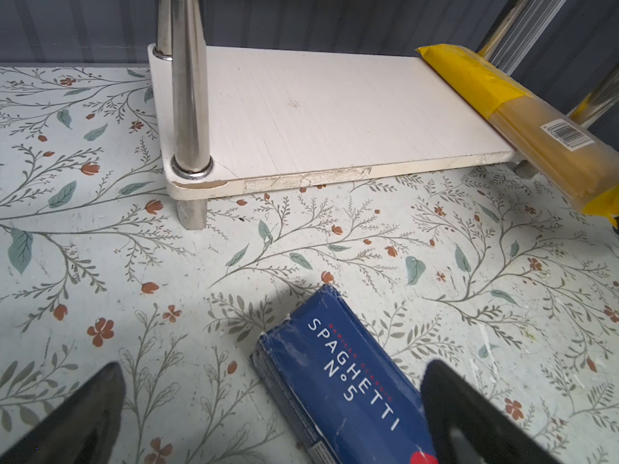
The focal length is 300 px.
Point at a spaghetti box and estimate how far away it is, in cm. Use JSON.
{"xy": [349, 402], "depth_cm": 16.7}
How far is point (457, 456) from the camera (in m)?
0.081
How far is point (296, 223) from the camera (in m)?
0.293
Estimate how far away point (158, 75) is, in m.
0.286
